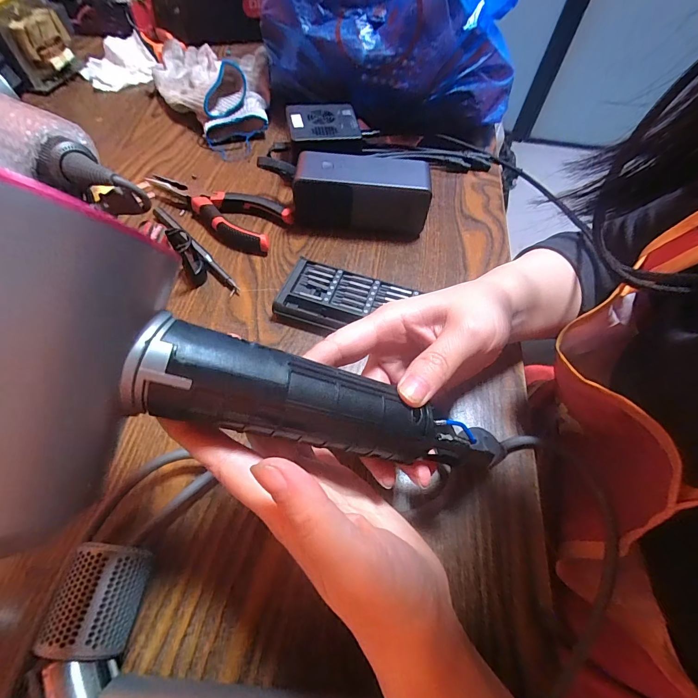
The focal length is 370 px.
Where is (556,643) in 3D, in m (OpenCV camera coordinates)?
(0.115, 0.163, 0.204)

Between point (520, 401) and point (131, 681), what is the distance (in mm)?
284

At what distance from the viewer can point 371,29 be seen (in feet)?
1.262

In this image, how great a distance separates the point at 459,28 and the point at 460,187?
14.9 centimetres

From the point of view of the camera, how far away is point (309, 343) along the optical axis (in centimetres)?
30.3

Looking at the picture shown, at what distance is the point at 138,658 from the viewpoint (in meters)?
0.189

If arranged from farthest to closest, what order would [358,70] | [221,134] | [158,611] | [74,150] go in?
[221,134] > [358,70] > [74,150] > [158,611]

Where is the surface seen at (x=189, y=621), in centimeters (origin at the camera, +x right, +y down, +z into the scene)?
(-8.6, 14.7, 19.9)

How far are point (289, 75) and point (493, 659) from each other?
0.572 meters

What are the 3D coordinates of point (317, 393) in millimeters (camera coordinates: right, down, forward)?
(-13, 18, 148)

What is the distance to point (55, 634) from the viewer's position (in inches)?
6.45

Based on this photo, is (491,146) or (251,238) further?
(491,146)

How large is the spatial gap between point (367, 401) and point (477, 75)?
44.6 cm

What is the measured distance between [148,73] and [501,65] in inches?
18.34

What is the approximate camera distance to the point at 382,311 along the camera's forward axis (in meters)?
0.201

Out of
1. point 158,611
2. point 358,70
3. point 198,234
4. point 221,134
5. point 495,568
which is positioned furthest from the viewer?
point 221,134

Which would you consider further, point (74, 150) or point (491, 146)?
point (491, 146)

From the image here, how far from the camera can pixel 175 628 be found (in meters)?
0.197

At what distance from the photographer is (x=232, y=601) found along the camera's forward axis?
0.206 m

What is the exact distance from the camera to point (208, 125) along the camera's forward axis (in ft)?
1.417

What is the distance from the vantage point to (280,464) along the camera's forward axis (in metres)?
0.122

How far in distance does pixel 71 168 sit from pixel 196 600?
0.327m

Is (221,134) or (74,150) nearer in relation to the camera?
(74,150)
